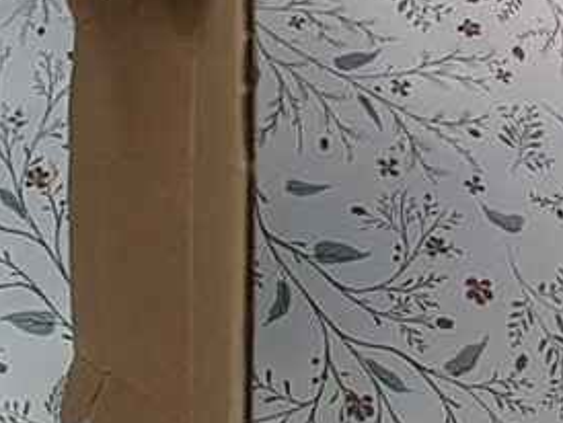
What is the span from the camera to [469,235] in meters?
0.405

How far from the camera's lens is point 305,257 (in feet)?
1.300

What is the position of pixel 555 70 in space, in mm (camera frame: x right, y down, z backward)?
(195, -97, -465)

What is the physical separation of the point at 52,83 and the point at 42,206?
0.310 feet

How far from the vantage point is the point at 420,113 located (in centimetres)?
44.4

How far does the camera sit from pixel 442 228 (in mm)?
406

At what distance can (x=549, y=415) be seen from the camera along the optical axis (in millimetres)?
356

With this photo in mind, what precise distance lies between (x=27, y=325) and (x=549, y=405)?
29.2 centimetres

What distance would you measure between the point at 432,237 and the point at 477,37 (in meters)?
0.163

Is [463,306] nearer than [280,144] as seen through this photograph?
Yes

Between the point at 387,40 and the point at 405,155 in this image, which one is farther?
the point at 387,40

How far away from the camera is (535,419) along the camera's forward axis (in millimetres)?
355

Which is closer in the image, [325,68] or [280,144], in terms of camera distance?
[280,144]

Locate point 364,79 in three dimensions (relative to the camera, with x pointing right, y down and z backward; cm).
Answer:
(5.5, -8.7, -45.5)

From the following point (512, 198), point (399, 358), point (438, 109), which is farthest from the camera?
point (438, 109)

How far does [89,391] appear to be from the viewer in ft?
1.149

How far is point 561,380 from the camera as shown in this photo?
0.365 metres

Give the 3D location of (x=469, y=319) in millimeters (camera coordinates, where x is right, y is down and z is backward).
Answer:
(105, 61, -381)

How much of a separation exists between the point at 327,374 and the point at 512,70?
0.247 meters

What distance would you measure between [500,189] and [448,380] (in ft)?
0.412

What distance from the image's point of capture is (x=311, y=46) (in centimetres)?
46.7

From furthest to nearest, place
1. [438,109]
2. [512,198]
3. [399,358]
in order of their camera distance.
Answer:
[438,109]
[512,198]
[399,358]

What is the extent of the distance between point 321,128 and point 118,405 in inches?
8.29
